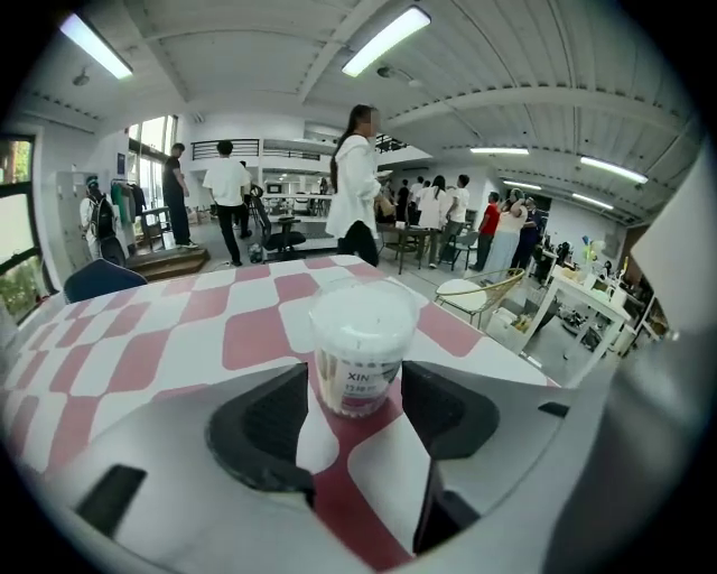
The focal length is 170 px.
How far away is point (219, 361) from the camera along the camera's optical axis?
11.9 centimetres

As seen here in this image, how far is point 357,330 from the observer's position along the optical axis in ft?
0.227

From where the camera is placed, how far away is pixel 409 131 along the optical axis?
3.008 m

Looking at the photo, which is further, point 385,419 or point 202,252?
point 202,252

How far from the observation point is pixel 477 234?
246.3cm

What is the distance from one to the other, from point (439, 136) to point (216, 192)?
464.1 centimetres

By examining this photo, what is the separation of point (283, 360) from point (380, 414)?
9.1cm

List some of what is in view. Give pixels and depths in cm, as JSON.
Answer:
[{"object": "white lid", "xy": [362, 343], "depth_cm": 6.6}]

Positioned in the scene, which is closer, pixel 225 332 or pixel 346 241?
pixel 225 332

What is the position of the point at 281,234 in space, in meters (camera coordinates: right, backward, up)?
(-1.001, -2.108, 0.659)

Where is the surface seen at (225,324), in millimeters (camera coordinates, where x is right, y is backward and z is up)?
(-149, -162, -47)

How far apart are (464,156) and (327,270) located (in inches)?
234.19

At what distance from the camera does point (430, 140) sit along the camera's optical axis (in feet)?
10.804

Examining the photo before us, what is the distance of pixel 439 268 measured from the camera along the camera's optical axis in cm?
283.4

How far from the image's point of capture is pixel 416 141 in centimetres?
343.9

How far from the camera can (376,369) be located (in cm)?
7.2

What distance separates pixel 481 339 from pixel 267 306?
0.885 feet

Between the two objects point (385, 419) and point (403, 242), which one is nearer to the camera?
point (385, 419)
